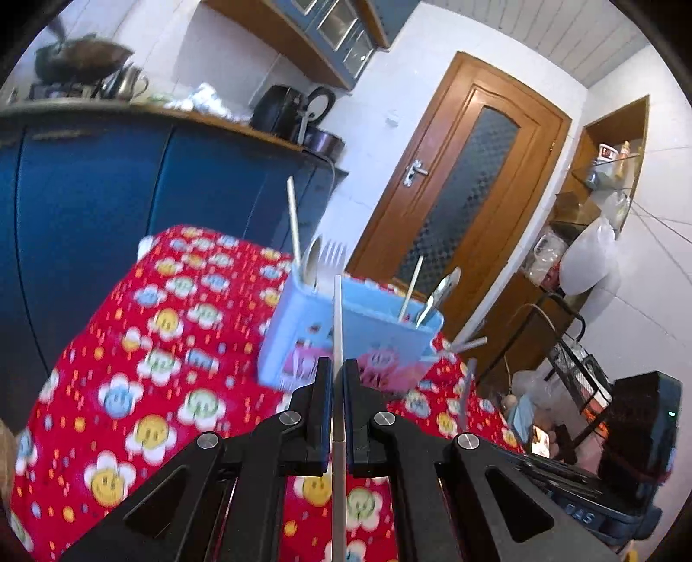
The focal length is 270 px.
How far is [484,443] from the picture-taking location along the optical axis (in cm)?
6.1

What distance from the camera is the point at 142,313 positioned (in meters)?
0.228

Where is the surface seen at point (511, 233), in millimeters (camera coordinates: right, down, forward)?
(1026, -375, 1331)

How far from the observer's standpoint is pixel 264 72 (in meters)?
1.006

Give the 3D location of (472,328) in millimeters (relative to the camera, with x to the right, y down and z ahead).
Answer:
(814, 201, 1504)

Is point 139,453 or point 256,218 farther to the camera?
point 256,218

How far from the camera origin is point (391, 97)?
130.0cm

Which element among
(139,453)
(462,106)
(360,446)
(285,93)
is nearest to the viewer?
(360,446)

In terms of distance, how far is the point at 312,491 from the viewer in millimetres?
166

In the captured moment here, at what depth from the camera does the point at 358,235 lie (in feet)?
5.402

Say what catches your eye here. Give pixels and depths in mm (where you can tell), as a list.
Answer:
- red flowered tablecloth [142, 346]: 200 mm
- pale chopstick [338, 316]
- wooden door [467, 186]: 1341 mm
- cluttered shelf [575, 209]
- light blue utensil box [346, 342]

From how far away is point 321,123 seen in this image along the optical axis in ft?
4.834

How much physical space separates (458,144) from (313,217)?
98.6cm

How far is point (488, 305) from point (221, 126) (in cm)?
157.7

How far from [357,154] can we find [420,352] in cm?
154.0

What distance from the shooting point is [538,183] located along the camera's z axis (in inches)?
46.21

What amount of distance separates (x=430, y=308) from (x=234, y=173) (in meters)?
0.741

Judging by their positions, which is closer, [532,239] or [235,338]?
[235,338]
